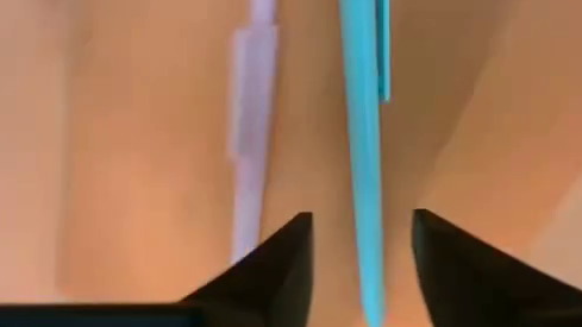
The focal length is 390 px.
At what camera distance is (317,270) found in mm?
147

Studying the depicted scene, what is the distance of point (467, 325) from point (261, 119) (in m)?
0.079

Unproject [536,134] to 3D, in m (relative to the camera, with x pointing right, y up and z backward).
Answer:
(0.077, 0.009, -0.114)

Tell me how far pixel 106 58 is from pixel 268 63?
0.049m

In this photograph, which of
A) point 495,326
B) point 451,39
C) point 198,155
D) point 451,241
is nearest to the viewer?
point 495,326

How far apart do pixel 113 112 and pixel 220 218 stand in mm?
50

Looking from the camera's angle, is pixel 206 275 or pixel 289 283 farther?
pixel 206 275

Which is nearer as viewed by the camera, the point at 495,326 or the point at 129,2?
the point at 495,326

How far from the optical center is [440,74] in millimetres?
110

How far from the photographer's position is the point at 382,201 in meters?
0.131

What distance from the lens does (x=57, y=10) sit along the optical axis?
4.45 inches

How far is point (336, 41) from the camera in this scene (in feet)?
0.354

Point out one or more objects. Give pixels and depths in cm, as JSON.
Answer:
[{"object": "light blue pen", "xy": [364, 146], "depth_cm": 11.8}, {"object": "pale lilac pen", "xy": [252, 121], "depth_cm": 12.1}]

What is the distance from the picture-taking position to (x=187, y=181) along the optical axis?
0.137m

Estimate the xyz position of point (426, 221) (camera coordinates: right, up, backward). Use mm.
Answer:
(34, -14, -93)

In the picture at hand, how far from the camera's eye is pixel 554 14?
9.9 cm

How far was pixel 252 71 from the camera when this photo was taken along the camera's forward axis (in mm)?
113

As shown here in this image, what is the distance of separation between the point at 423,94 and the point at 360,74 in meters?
0.021
